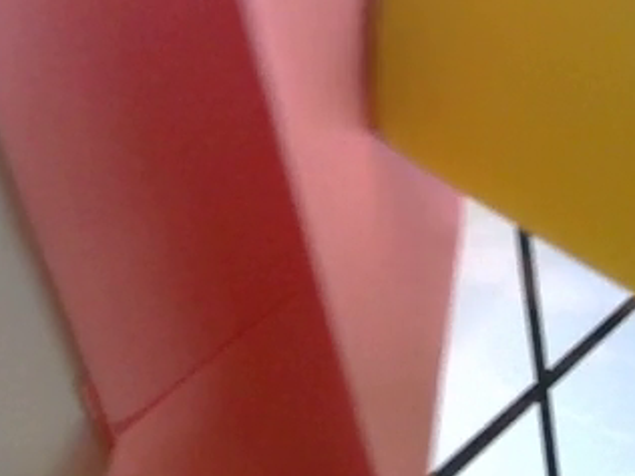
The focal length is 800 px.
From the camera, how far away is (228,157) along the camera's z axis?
8.9cm

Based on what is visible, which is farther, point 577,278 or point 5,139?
point 577,278

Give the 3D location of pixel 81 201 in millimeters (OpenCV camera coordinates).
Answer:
(-22, -3, 79)

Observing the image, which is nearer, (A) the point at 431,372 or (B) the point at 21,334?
(B) the point at 21,334

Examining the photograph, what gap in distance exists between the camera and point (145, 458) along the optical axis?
0.283 feet

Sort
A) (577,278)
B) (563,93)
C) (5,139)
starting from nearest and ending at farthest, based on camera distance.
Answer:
(563,93) < (5,139) < (577,278)

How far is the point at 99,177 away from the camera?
3.17 inches

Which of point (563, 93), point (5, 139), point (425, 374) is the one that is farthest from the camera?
point (425, 374)

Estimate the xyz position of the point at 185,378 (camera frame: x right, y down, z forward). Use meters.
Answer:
(-0.014, 0.015, 0.089)

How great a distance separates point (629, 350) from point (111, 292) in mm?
117

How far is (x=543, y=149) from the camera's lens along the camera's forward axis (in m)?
0.053

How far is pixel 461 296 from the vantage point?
4.68 inches

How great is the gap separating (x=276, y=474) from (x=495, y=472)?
0.050m

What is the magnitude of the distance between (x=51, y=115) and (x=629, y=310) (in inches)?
4.87

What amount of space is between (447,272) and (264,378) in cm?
2.7

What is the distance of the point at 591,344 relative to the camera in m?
0.148

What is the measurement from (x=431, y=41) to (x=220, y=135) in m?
0.033

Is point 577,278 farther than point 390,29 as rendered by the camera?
Yes

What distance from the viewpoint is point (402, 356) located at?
97mm

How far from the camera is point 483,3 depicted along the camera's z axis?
56 millimetres

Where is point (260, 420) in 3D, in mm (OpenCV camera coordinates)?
(-7, 22, 95)

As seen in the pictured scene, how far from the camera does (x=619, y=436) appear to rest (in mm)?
162
